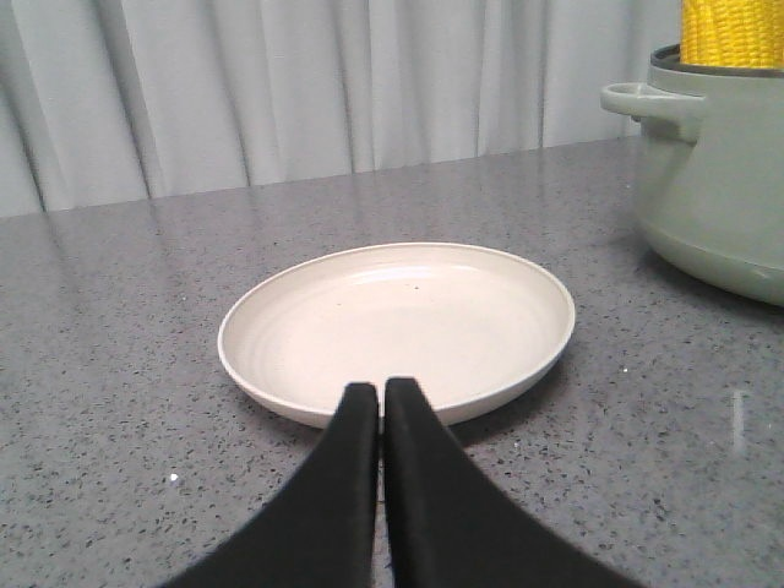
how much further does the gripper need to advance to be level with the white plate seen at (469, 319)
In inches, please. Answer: Approximately 8.5 in.
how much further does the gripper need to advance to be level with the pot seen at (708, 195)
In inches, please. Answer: Approximately 8.7 in.
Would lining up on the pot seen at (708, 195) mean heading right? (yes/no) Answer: Yes.
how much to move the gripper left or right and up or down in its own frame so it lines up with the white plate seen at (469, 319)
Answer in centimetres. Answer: 5.9 cm right, 8.2 cm down.
